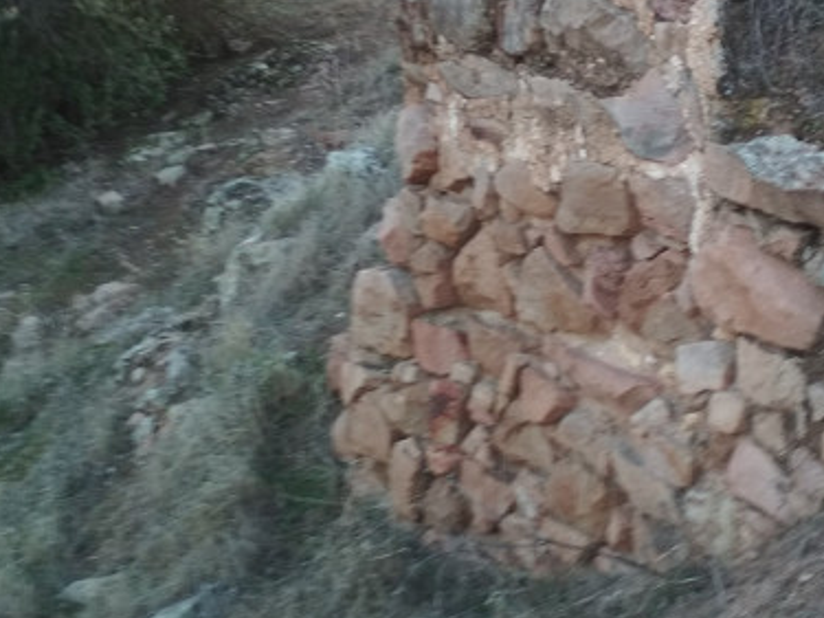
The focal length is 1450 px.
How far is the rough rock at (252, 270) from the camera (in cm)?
561.3
